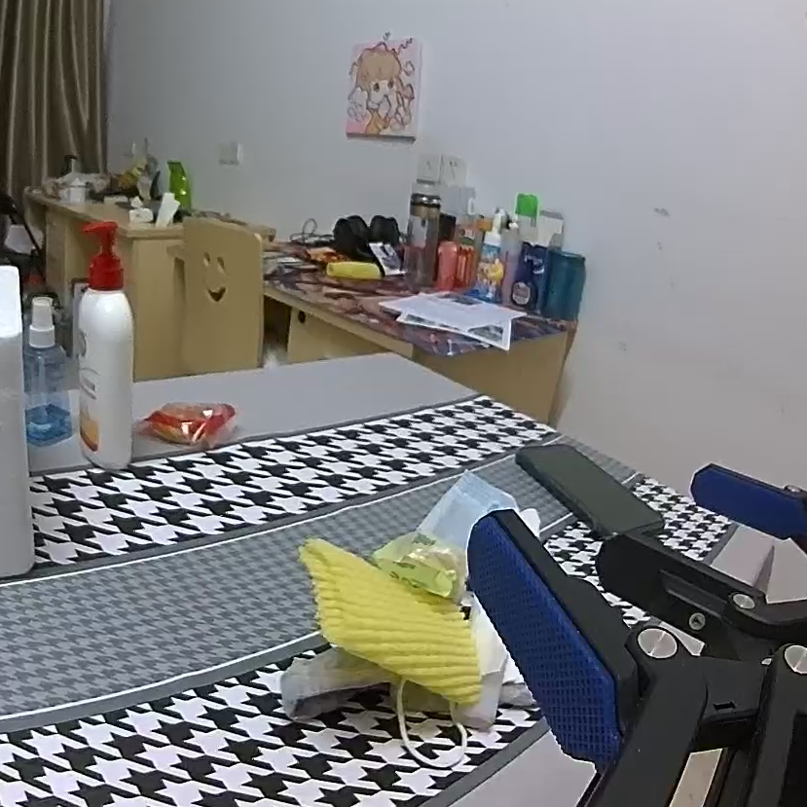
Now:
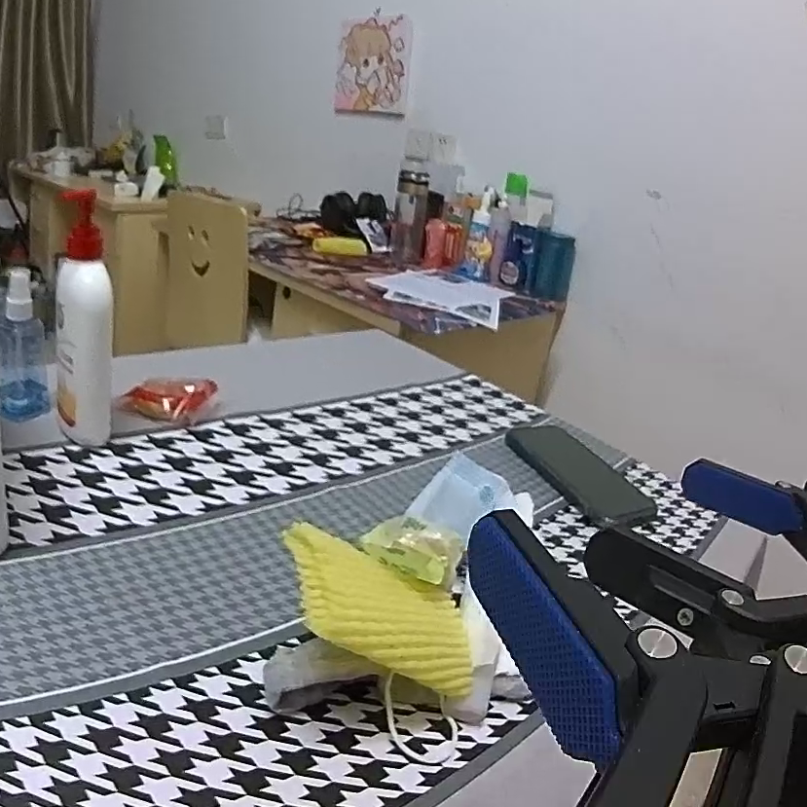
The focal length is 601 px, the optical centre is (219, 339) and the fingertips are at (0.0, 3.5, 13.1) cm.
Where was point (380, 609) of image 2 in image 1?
[392, 619]
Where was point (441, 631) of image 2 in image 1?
[450, 641]
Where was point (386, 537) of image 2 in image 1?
[398, 553]
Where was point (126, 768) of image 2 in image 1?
[149, 773]
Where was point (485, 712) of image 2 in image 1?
[493, 718]
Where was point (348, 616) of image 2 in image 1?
[362, 625]
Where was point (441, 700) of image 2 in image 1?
[451, 707]
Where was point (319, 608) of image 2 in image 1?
[334, 618]
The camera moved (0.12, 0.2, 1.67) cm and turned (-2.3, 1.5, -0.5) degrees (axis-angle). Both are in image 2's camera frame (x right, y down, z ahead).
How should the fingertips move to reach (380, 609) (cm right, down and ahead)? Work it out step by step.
Same point in image 1: (392, 619)
Lens distortion: too large to triangulate
Depth ≈ 21.8 cm
Right of the camera ≈ 6.5 cm
Down from the camera ≈ 10.9 cm
From the fingertips = (right, down, depth) - fingertips = (6.5, 10.9, 21.8) - (0.0, 3.5, 13.1) = (6.5, 7.4, 8.7) cm
Between the fingers? no
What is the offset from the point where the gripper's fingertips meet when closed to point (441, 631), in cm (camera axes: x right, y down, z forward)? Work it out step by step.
Same point in image 1: (450, 641)
Lens distortion: too large to triangulate
Depth ≈ 24.1 cm
Right of the camera ≈ 10.3 cm
Down from the camera ≈ 13.5 cm
From the fingertips = (right, down, depth) - fingertips = (10.3, 13.5, 24.1) - (0.0, 3.5, 13.1) = (10.3, 10.0, 11.0) cm
Between the fingers? no
